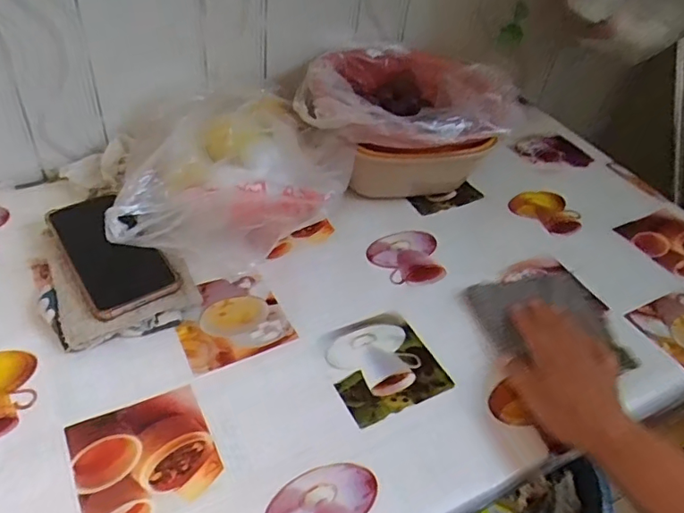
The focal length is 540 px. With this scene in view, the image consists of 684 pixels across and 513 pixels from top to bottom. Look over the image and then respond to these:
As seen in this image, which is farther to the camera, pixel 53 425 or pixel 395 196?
pixel 395 196

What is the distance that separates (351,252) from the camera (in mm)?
599

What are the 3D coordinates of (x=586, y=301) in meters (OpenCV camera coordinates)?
(0.257, 0.048, 0.579)

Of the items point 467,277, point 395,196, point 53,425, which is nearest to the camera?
point 53,425

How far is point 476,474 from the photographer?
42.8cm

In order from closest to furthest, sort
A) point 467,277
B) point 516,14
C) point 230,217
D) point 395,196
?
point 230,217 → point 467,277 → point 395,196 → point 516,14

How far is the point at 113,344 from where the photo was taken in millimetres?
466

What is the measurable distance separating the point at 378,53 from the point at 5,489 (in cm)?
60.9

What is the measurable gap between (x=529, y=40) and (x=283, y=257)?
487 millimetres

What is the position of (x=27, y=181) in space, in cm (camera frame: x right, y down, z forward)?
(-36.1, -8.6, 60.5)

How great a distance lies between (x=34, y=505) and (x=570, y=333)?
45.9 cm

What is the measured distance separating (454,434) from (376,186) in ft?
1.009

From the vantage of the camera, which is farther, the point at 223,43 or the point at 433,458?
the point at 223,43

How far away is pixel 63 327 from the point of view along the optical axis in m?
0.457

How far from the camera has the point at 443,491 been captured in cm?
41.5

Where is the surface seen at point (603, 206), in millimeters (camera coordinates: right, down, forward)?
(333, -65, 702)

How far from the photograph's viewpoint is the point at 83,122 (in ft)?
1.924

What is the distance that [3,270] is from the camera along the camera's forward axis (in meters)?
0.510

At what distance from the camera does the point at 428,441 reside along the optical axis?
44.0 cm

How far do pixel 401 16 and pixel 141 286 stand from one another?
0.481 m

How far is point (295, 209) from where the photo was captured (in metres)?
0.461

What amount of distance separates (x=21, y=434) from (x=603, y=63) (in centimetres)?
80.0
